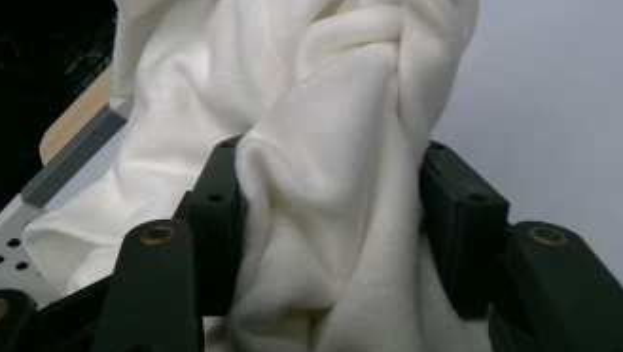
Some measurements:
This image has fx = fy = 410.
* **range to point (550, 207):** 19.9 cm.
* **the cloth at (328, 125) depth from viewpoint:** 7.9 cm.
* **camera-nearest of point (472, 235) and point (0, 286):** Point (472, 235).
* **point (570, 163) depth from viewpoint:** 20.2 cm.
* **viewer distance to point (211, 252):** 7.4 cm.
